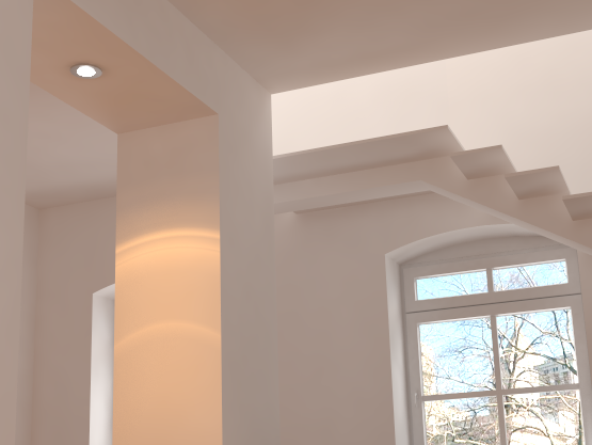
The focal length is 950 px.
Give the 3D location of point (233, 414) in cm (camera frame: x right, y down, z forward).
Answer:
(-32, 97, 476)

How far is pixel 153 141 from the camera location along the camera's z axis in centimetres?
523

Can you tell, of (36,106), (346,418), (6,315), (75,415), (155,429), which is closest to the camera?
(6,315)

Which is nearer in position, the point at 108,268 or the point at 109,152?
the point at 109,152

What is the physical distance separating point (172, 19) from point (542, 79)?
286cm

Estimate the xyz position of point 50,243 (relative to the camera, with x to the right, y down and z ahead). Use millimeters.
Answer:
(-1989, 176, 7763)

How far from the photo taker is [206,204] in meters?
4.99

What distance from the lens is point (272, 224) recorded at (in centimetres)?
557

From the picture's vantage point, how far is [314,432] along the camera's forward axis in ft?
21.2

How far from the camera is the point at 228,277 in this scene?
16.2ft

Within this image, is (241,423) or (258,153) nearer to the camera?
(241,423)

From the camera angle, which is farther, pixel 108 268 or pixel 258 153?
pixel 108 268

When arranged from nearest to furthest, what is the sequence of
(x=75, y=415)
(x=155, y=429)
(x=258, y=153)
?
(x=155, y=429) < (x=258, y=153) < (x=75, y=415)

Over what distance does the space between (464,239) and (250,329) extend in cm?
219

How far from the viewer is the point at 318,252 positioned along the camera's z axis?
22.3 feet

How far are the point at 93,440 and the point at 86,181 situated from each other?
77.2 inches

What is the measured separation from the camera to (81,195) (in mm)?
7580

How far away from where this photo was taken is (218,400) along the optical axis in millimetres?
4675

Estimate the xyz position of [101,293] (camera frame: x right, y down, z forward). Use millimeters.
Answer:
(-1535, 568, 7539)

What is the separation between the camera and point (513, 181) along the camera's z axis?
530 centimetres

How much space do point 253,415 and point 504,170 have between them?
6.86 feet

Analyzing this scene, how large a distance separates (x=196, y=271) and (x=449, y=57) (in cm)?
190

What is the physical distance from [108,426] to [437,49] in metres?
4.00
